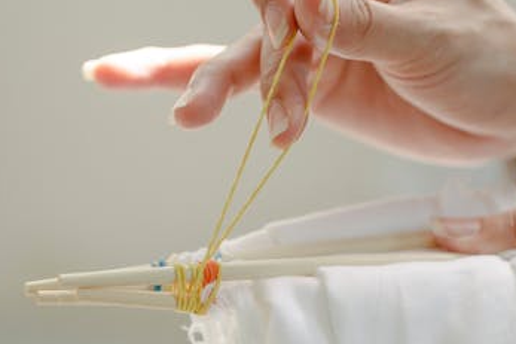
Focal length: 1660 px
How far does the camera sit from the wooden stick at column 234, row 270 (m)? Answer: about 0.542 metres
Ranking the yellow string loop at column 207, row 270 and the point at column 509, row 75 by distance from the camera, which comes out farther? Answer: the point at column 509, row 75
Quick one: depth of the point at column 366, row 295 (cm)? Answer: about 54.2 centimetres
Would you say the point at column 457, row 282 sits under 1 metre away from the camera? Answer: yep
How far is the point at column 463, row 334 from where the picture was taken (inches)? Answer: about 21.4 inches
